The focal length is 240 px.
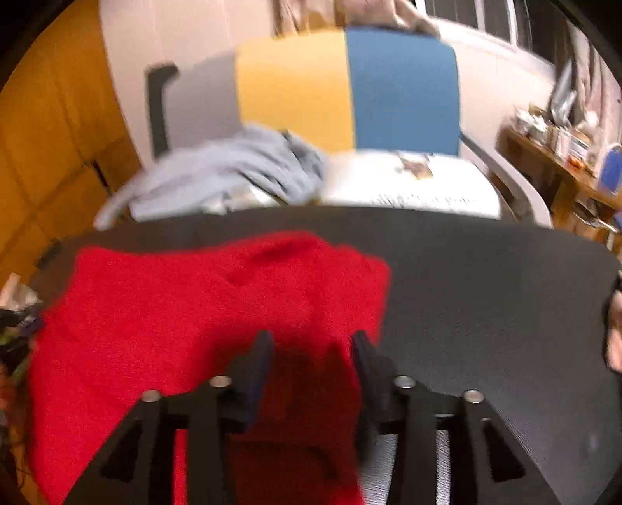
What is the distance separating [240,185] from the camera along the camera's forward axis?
0.586m

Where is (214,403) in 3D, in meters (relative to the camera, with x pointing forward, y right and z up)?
(0.063, -0.031, -0.043)

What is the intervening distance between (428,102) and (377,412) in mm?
807

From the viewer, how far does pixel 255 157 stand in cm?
59.1

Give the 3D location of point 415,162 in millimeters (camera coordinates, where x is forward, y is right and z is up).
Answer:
(534, 274, 279)

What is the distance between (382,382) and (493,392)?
139 millimetres

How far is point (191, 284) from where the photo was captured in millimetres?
191

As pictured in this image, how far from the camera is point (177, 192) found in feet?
1.853

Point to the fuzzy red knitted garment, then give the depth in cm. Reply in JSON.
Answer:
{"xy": [194, 319], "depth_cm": 16.8}

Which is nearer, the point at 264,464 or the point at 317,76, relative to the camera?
the point at 264,464

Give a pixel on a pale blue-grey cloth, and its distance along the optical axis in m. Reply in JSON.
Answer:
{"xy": [233, 171], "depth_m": 0.581}

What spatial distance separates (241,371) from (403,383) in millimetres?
60

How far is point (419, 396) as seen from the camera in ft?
0.218

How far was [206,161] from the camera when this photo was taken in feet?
1.887

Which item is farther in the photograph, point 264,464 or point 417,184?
point 417,184

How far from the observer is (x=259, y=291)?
182 mm

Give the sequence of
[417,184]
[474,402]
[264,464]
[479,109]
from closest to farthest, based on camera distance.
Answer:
[474,402], [264,464], [417,184], [479,109]

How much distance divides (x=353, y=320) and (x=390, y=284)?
0.069 meters

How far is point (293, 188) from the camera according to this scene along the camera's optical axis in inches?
24.19
